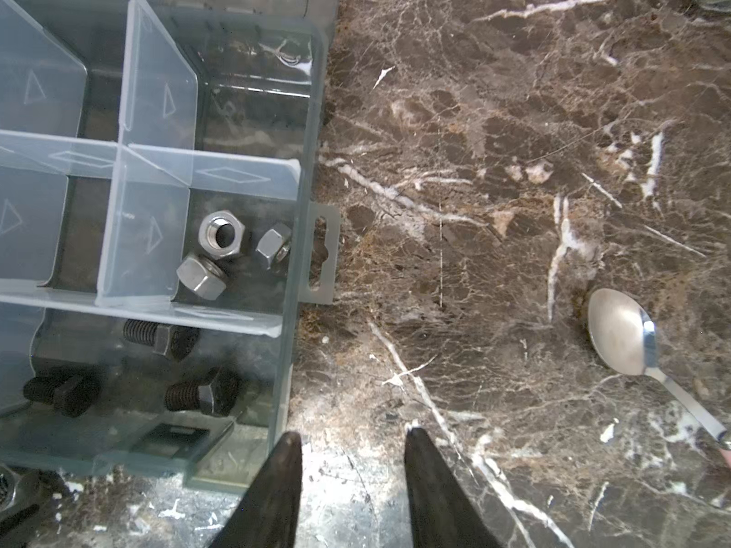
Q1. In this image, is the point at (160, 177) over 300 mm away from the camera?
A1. no

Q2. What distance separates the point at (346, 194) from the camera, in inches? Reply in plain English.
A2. The z-distance from the camera to the point at (346, 194) is 7.3 in.

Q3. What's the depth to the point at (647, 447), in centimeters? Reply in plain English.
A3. The distance from the camera to the point at (647, 447) is 18.3 cm.

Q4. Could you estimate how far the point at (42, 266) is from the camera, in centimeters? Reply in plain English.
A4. In camera coordinates, the point at (42, 266) has a depth of 16.4 cm.

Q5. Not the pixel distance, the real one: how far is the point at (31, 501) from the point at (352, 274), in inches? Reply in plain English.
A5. The point at (31, 501) and the point at (352, 274) sit about 8.4 in from each other.

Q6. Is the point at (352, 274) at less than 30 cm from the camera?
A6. yes

